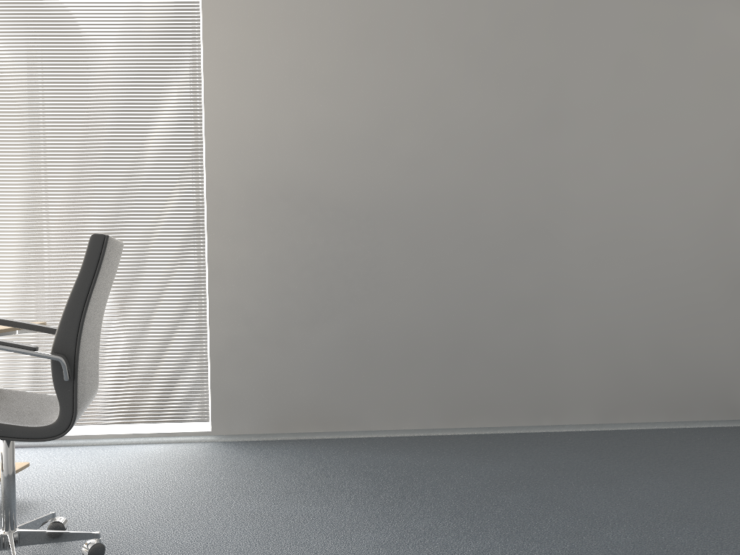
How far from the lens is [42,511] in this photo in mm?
2522

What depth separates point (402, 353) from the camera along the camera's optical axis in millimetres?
3573

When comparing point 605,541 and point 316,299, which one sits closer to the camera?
point 605,541

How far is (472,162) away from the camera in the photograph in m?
3.58

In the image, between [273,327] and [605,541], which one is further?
[273,327]

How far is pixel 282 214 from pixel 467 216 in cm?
103

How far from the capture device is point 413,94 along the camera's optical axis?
3559 millimetres

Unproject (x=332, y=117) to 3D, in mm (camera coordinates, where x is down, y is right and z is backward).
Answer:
(-885, -206, -3543)

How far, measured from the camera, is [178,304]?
359 centimetres

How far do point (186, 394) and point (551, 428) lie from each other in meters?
2.05

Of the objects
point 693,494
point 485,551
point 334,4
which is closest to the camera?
point 485,551

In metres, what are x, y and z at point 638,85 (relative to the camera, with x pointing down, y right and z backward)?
(-1.08, 1.51, -3.61)

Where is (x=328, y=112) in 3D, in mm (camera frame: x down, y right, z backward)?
(-912, -230, -3541)

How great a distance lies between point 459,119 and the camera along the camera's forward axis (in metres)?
3.57

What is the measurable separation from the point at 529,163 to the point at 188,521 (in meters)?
2.51

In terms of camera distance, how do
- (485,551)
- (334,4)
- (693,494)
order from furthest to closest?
1. (334,4)
2. (693,494)
3. (485,551)

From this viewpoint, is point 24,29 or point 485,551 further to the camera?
point 24,29

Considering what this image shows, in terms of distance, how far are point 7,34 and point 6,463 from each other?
8.57 feet

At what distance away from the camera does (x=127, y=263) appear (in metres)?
3.58

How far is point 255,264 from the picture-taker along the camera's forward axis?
3535 mm

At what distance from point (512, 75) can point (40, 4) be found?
104 inches

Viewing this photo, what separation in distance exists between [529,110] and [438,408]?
1.75 m

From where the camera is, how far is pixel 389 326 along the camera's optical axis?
11.7ft
